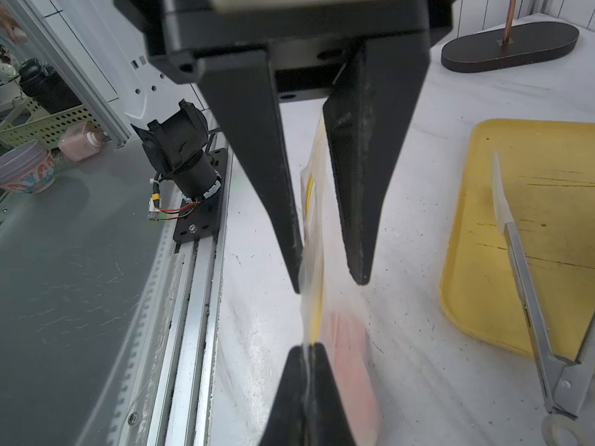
Measured left/right from the fingertips, the yellow tray at [572, 168] sits 31.4 cm right.
Projected onto the approach axis, the distance from the fingertips to the yellow tray at [572, 168] comes to 25.6 cm.
